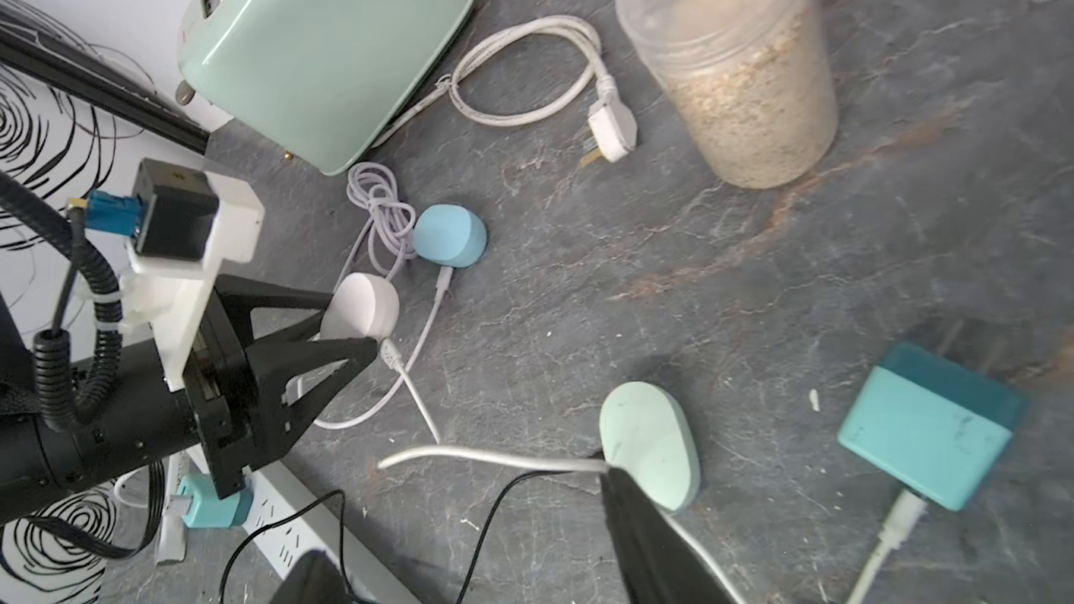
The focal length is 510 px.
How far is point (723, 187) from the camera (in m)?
0.33
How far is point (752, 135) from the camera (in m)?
0.24
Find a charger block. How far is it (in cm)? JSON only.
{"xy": [931, 421], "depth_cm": 19.9}
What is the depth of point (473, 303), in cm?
40.4
